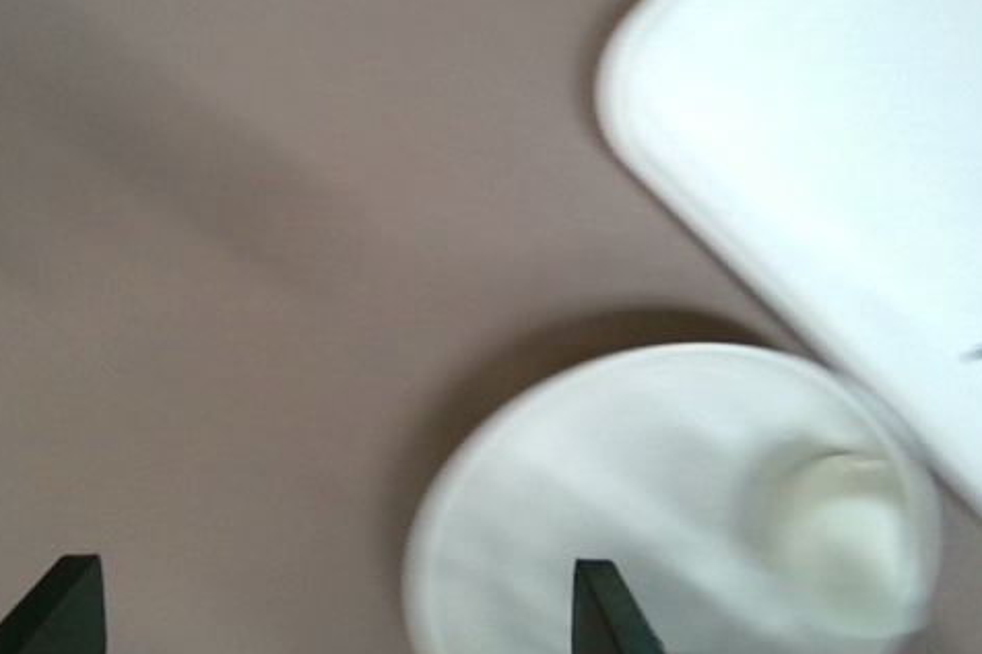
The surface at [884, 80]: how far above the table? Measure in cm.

0.0 centimetres

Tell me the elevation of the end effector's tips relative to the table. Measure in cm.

14.4 centimetres

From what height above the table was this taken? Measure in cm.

28.1 centimetres

